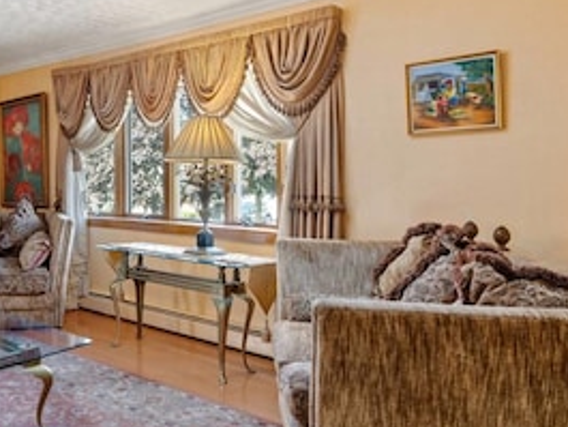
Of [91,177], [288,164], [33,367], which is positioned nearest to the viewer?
[33,367]

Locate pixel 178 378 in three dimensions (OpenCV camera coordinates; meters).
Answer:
(-0.67, 1.00, 3.50)

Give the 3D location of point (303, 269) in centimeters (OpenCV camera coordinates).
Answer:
(6, 29, 322)

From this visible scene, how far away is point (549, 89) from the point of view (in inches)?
123

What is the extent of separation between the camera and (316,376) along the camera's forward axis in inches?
64.9

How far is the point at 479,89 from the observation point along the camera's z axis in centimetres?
327

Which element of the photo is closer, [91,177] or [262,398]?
[262,398]

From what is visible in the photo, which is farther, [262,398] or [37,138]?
[37,138]

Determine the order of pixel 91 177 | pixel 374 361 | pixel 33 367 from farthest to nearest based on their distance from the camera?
pixel 91 177, pixel 33 367, pixel 374 361

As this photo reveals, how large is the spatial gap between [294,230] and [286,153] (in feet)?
1.81

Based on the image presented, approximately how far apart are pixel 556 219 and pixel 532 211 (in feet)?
0.33

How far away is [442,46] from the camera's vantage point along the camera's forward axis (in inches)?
132

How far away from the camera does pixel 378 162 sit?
3586mm

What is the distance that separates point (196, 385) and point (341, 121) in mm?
1828

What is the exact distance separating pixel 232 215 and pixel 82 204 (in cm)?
166

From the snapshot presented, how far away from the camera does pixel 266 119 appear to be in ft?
12.8

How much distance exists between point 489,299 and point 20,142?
4812 mm

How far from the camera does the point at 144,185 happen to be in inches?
188

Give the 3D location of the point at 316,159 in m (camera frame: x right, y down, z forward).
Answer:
(0.16, -0.35, 3.70)

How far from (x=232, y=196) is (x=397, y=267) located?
167cm

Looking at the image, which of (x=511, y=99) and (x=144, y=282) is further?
(x=144, y=282)

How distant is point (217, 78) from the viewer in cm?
400

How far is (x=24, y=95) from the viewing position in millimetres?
5302
